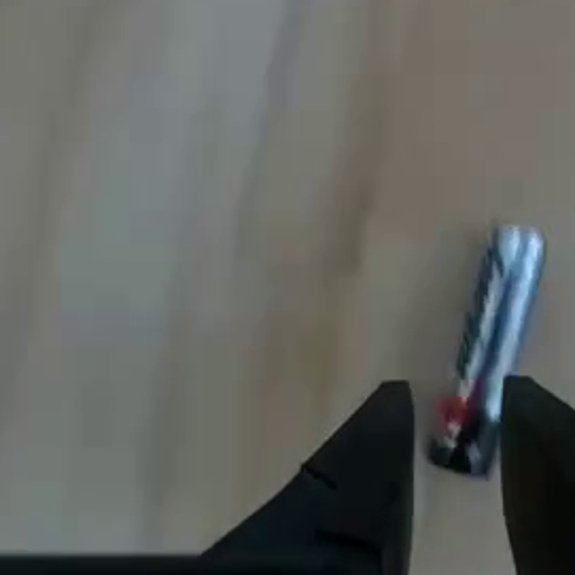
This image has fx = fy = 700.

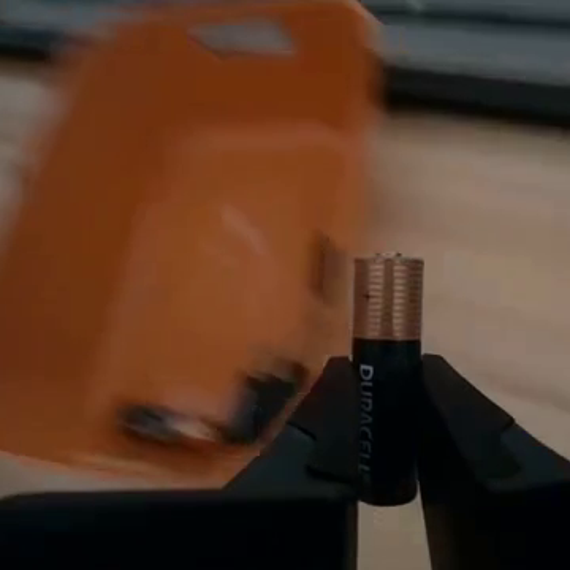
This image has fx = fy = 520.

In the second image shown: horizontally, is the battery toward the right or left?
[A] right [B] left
[A] right
